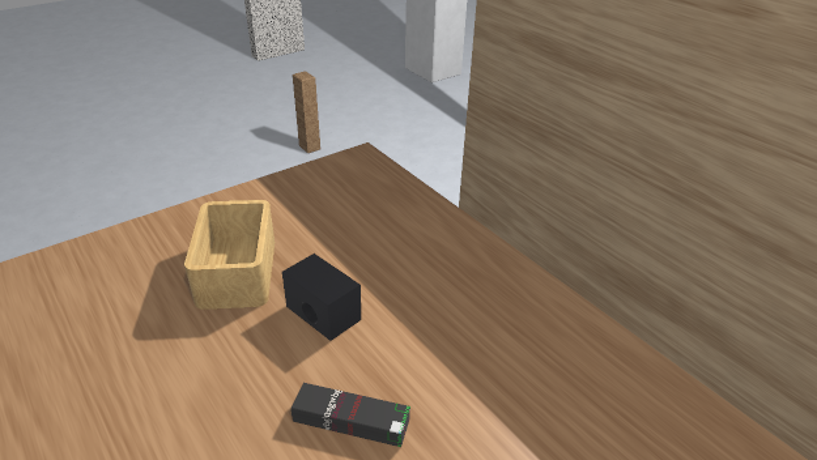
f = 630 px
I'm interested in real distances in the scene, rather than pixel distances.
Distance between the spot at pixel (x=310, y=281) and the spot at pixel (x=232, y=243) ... 0.18 m
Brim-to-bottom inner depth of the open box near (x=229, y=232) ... 0.05 m
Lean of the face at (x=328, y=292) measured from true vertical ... 90 degrees
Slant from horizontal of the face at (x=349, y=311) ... 90 degrees
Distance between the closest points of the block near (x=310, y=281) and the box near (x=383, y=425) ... 0.08 m
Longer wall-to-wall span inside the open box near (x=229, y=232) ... 0.12 m
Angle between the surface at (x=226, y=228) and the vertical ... 0 degrees
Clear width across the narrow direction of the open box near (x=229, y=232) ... 0.07 m
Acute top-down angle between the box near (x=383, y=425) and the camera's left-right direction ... 14 degrees
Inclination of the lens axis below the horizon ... 36 degrees
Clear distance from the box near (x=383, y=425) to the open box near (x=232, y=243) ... 0.15 m
